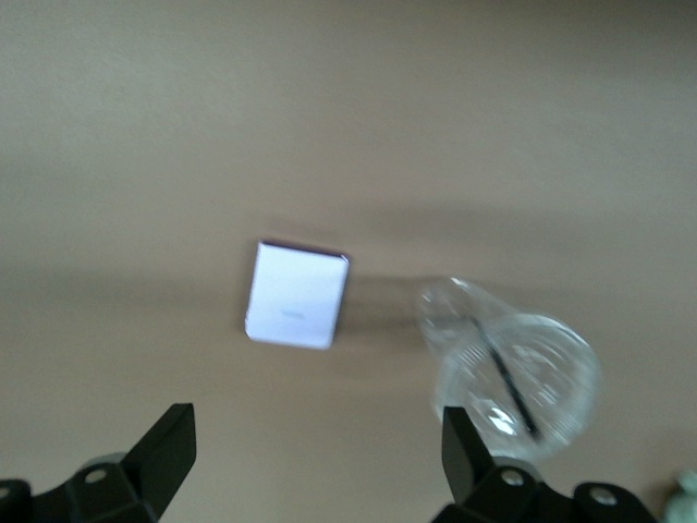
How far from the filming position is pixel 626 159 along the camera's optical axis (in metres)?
0.37

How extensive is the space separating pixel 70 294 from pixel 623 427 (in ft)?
1.84

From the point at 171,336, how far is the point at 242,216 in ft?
0.42

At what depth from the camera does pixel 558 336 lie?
0.25 metres

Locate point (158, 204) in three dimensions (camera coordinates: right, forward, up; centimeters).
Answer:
(-16.0, 34.7, 4.9)

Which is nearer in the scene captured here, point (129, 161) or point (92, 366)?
point (129, 161)

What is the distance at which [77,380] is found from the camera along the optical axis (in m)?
0.38

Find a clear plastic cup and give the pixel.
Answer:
(511,372)

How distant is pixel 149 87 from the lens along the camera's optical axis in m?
0.32

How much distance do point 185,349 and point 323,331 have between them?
12.7 cm

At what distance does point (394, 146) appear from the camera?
0.35 meters

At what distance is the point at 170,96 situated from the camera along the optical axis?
32.7cm

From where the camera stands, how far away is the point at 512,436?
27.0 cm

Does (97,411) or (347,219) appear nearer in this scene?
(347,219)

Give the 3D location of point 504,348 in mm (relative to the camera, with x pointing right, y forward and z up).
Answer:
(92, 253, -51)

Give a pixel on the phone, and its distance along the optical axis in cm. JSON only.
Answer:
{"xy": [296, 296], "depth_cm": 36.9}

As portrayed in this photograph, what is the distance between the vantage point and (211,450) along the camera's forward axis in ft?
1.35

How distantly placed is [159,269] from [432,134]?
0.851 feet

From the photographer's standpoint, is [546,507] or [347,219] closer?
[546,507]
